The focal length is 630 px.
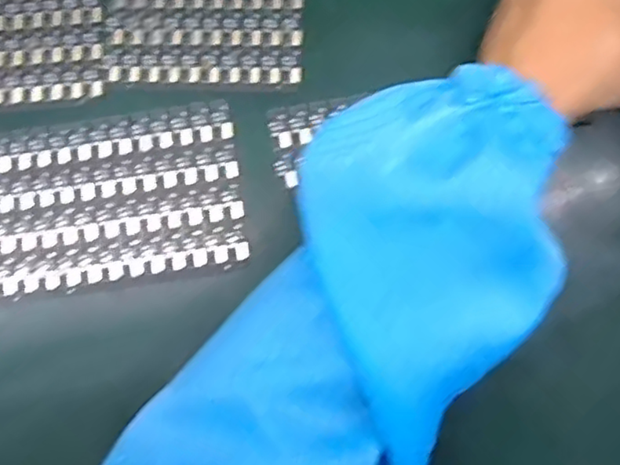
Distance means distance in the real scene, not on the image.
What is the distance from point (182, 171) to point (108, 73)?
0.07 m

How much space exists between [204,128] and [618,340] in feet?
0.73

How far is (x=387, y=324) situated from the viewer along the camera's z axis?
8.46 inches

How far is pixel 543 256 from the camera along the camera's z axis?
214mm

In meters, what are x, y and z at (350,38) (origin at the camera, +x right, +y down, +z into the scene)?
(0.021, -0.098, 0.308)

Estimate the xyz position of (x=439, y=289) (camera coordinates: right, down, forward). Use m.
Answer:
(0.043, 0.019, 0.211)

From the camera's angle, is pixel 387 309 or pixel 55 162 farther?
pixel 55 162

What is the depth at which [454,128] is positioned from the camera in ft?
0.71

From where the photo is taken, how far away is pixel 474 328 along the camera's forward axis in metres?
0.21

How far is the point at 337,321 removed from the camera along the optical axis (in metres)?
0.22

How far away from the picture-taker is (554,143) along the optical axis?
0.22 m

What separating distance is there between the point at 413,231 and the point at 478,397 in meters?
0.13

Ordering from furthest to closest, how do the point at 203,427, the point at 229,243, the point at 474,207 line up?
the point at 229,243 > the point at 203,427 > the point at 474,207

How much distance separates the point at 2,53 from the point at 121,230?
114mm

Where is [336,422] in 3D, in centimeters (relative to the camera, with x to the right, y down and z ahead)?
(0.9, 6.3, 21.8)

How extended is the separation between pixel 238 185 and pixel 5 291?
12.2cm

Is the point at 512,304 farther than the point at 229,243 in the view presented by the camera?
No

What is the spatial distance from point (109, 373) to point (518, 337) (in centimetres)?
19.2

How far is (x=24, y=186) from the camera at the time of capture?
311mm

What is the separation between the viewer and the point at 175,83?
1.024 feet

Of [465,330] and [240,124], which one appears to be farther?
[240,124]

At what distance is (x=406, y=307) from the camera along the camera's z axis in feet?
0.70

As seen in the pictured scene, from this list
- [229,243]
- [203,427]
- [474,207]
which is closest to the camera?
[474,207]
